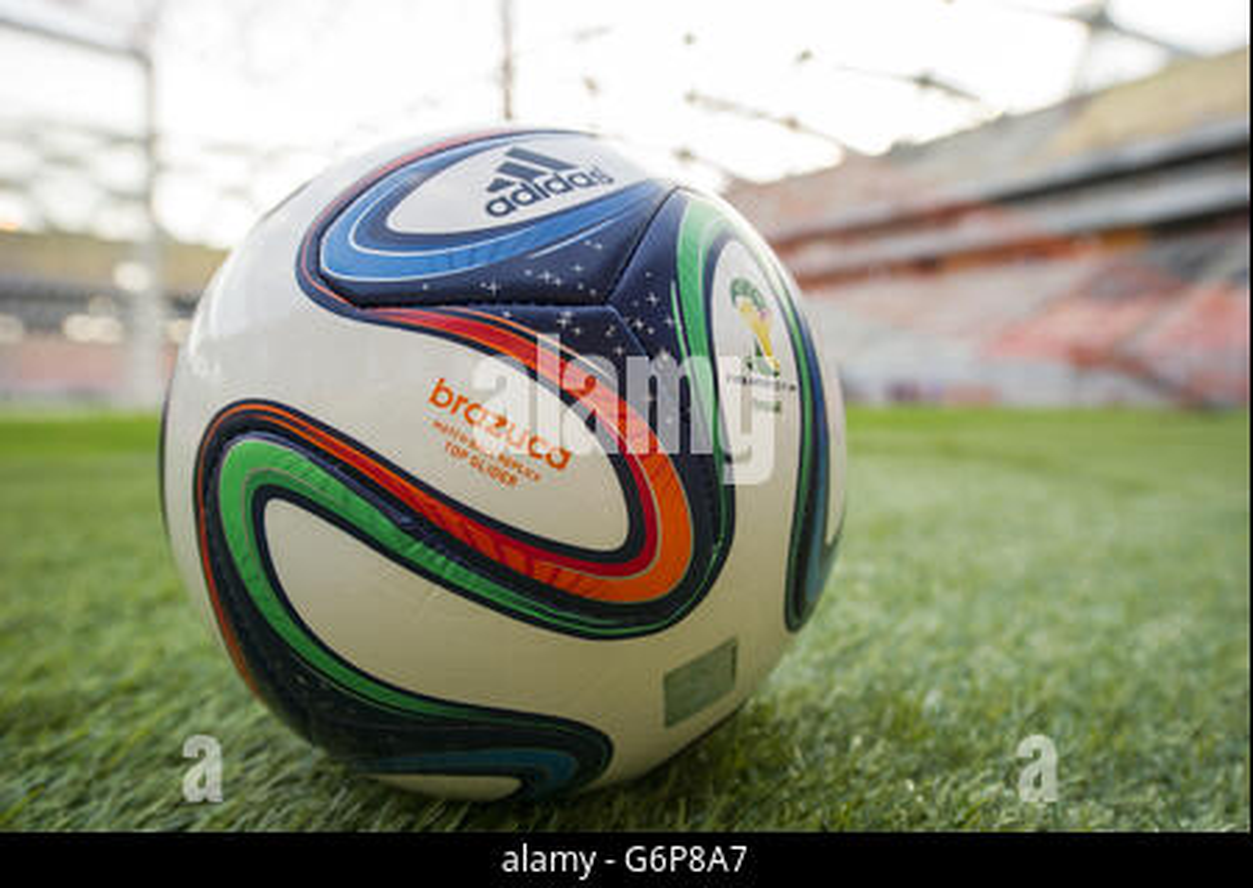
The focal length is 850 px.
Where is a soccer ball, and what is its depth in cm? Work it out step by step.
Location: (502, 463)
Opposite edges: (168, 402), (836, 524)
Size in pixels = sqrt((836 - 168)**2 + (524 - 402)**2) = 679 px
Real size ~ 22.0 cm
Distance from the camera = focal length * real size / size in pixels = 850 * 22.0 / 679 = 27.5 cm
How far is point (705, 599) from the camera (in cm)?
28.2
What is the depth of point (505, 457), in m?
0.26
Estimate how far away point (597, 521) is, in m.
0.26
